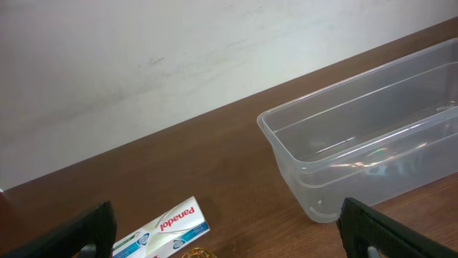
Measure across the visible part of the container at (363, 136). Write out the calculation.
Real size ≈ 15.4 cm
Edges: (356, 76), (401, 193)
Size in pixels = √((401 − 356)² + (193 − 76)²) = 125 px
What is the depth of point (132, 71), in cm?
55.0
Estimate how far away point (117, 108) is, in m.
0.581
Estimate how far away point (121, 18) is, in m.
0.498
